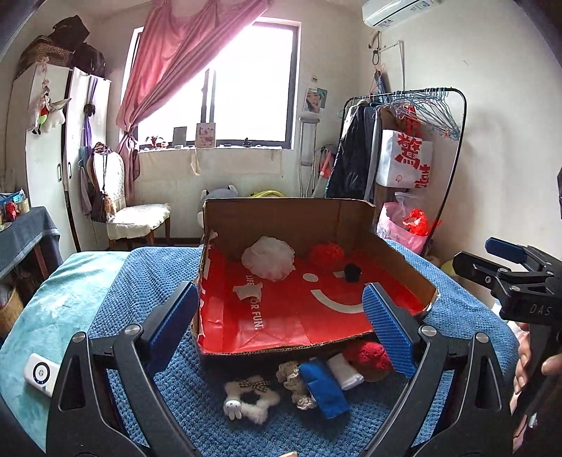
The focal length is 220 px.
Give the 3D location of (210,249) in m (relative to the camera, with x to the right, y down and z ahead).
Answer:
(-0.134, 0.048, 0.411)

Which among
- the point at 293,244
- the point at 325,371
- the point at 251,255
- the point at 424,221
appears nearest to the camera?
the point at 325,371

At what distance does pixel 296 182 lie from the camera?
201.5 centimetres

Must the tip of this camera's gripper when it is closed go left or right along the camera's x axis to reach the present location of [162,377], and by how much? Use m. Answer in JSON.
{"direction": "left", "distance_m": 0.139}

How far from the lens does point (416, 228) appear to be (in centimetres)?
85.9

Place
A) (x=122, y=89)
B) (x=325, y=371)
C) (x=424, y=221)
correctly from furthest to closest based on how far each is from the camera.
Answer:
(x=122, y=89), (x=424, y=221), (x=325, y=371)

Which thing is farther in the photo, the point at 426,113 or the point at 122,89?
the point at 122,89

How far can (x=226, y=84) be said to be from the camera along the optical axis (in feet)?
5.577

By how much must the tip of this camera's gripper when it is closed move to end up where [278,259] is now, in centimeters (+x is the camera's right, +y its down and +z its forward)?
(0.0, 2.7, 25.7)

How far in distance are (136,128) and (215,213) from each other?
2006 millimetres

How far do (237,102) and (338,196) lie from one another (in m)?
1.318

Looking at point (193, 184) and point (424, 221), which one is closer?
point (424, 221)

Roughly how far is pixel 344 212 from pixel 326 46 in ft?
6.831

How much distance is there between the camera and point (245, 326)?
11.25 inches

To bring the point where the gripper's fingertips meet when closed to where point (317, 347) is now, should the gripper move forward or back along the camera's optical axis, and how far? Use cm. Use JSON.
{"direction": "forward", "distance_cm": 9.2}

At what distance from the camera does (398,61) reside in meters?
1.132

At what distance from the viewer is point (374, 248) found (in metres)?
0.445

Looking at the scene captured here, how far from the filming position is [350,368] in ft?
0.690

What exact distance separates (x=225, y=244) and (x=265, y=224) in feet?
0.304

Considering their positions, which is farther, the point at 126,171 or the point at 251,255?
the point at 126,171

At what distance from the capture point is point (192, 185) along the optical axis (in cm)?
184.9

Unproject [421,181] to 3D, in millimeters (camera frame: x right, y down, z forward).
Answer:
(836, -251, 1060)

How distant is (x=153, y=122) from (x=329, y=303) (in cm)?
215.6

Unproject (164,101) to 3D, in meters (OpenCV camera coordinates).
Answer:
(-1.033, -1.118, 1.532)

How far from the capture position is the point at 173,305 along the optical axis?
8.1cm

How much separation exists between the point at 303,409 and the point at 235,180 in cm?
189.8

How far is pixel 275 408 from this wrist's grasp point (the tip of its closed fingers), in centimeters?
16.9
